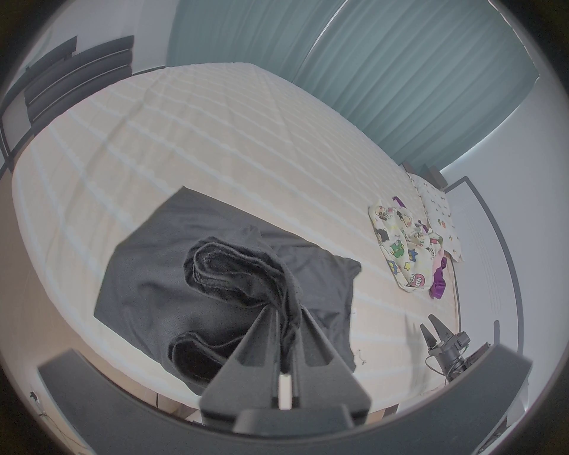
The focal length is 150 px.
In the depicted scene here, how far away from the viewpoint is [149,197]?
7.15 inches

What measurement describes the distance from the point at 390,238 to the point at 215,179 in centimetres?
44.1

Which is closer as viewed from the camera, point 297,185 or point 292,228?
point 292,228

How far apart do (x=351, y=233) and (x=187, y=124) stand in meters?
0.453

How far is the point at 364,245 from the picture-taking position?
350mm

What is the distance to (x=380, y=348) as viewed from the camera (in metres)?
0.241

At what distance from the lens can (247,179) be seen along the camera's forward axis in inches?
10.87

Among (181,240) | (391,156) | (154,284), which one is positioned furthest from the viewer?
(391,156)

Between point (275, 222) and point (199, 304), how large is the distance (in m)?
0.170

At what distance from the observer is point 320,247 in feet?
0.889

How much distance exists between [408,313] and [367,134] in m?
1.501

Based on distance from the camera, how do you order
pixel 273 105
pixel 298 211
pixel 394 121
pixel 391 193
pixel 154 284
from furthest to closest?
pixel 394 121 > pixel 391 193 > pixel 273 105 > pixel 298 211 > pixel 154 284

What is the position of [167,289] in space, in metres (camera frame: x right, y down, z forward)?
(-0.124, 0.066, 0.134)

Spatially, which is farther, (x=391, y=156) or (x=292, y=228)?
(x=391, y=156)

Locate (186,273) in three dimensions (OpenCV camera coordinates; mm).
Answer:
(-105, 49, 145)

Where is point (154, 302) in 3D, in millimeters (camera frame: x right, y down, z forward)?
(-139, 79, 124)

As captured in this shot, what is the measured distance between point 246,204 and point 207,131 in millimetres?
204

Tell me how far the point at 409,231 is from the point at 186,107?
2.309ft

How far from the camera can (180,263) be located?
0.492ft

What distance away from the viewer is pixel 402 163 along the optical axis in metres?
1.299

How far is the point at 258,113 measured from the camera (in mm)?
405

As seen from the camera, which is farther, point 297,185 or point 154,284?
point 297,185

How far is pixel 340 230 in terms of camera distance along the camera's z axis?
32.9 cm
